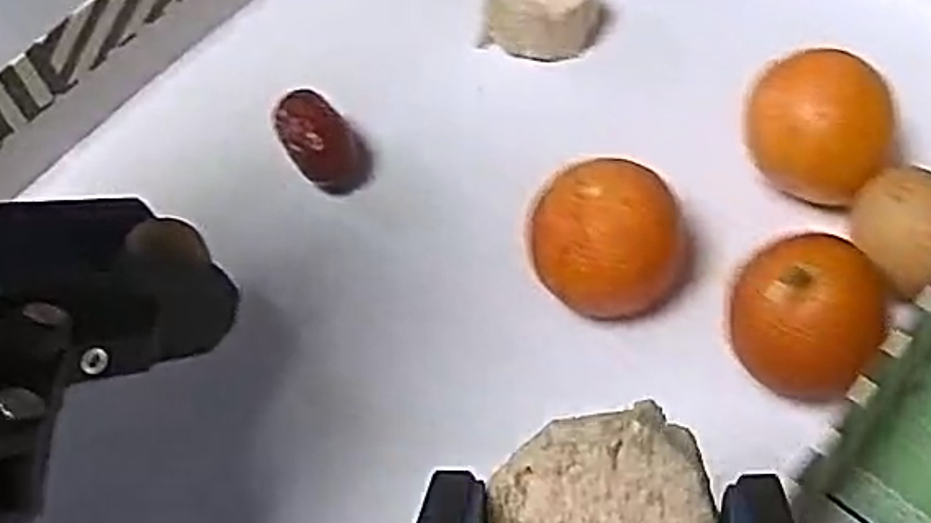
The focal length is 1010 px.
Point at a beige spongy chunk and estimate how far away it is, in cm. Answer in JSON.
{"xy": [541, 5], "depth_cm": 25.1}
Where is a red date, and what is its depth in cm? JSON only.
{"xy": [320, 141], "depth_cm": 23.4}
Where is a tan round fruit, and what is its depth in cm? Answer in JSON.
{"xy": [907, 227], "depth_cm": 18.8}
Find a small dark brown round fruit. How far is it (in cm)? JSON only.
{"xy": [164, 243], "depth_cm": 18.9}
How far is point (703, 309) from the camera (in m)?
0.209
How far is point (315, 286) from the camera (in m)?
0.227
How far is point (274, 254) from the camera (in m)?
0.234
